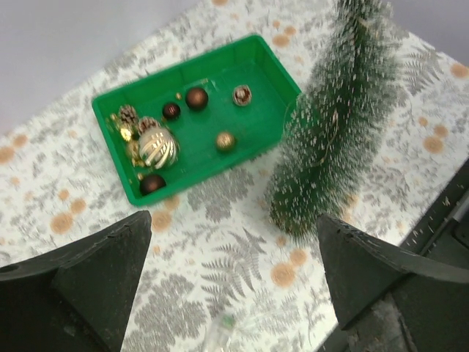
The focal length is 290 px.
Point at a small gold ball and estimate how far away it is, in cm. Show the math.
Position in the image: (225, 142)
Edge pixels: (218, 135), (232, 149)
Span in the image = sqrt((232 - 218)^2 + (149 - 135)^2) = 20 px
Physical span ≈ 3.7 cm
Depth = focal length * physical span / span in the image = 290 * 3.7 / 20 = 53.6 cm
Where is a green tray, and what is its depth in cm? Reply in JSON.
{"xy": [246, 61], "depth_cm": 64.5}
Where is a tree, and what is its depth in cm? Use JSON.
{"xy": [334, 127], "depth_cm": 27.7}
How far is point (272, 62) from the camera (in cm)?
58.2
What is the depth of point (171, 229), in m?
0.517
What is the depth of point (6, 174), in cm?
55.5
